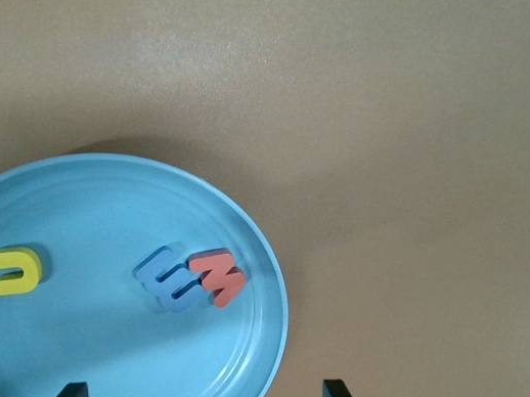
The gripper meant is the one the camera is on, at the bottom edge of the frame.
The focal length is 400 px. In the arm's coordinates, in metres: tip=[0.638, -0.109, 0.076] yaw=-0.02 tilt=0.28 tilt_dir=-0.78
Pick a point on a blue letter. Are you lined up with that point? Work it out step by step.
Blue letter: pixel (165, 280)
Where the gripper would land: (188, 308)
Gap right in the image ≈ -0.012 m
Gap up in the image ≈ 0.019 m
Image right, in the arm's axes = (cos(yaw), sin(yaw)) = (cos(-0.02), sin(-0.02)) = (1.000, -0.020)
Image up, in the arm's axes = (-sin(yaw), cos(yaw)) = (0.020, 1.000)
Move = gap right × image right + gap up × image up = -0.012 × (1.000, -0.020) + 0.019 × (0.020, 1.000) = (-0.012, 0.019) m
New position = tip + move = (0.638, -0.109) + (-0.012, 0.019) = (0.626, -0.090) m
Length of the move = √((-0.012)² + 0.019²) = 0.022 m
Lined up (within 0.02 m)? 0.022 ≥ 0.02, so no
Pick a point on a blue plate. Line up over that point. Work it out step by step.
Blue plate: pixel (212, 385)
Where the gripper would land: (188, 308)
Gap right in the image ≈ 0.013 m
Gap up in the image ≈ -0.058 m
Image right, in the arm's axes = (cos(yaw), sin(yaw)) = (cos(-0.02), sin(-0.02)) = (1.000, -0.020)
Image up, in the arm's axes = (-sin(yaw), cos(yaw)) = (0.020, 1.000)
Move = gap right × image right + gap up × image up = 0.013 × (1.000, -0.020) + (-0.058) × (0.020, 1.000) = (0.012, -0.058) m
New position = tip + move = (0.638, -0.109) + (0.012, -0.058) = (0.650, -0.167) m
Length of the move = √(0.012² + (-0.058)²) = 0.059 m
Lined up already (within 0.02 m)? 0.059 ≥ 0.02, so no
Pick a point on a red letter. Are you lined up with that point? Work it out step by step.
Red letter: pixel (218, 278)
Where the gripper would land: (188, 308)
Gap right in the image ≈ 0.018 m
Gap up in the image ≈ 0.018 m
Image right, in the arm's axes = (cos(yaw), sin(yaw)) = (cos(-0.02), sin(-0.02)) = (1.000, -0.020)
Image up, in the arm's axes = (-sin(yaw), cos(yaw)) = (0.020, 1.000)
Move = gap right × image right + gap up × image up = 0.018 × (1.000, -0.020) + 0.018 × (0.020, 1.000) = (0.018, 0.018) m
New position = tip + move = (0.638, -0.109) + (0.018, 0.018) = (0.656, -0.091) m
Length of the move = √(0.018² + 0.018²) = 0.025 m
Lined up (within 0.02 m)? 0.025 ≥ 0.02, so no
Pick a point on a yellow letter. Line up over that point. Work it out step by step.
Yellow letter: pixel (32, 269)
Where the gripper would land: (188, 308)
Gap right in the image ≈ -0.079 m
Gap up in the image ≈ 0.032 m
Image right, in the arm's axes = (cos(yaw), sin(yaw)) = (cos(-0.02), sin(-0.02)) = (1.000, -0.020)
Image up, in the arm's axes = (-sin(yaw), cos(yaw)) = (0.020, 1.000)
Move = gap right × image right + gap up × image up = -0.079 × (1.000, -0.020) + 0.032 × (0.020, 1.000) = (-0.078, 0.034) m
New position = tip + move = (0.638, -0.109) + (-0.078, 0.034) = (0.560, -0.075) m
Length of the move = √((-0.078)² + 0.034²) = 0.085 m
Lined up already (within 0.02 m)? 0.085 ≥ 0.02, so no
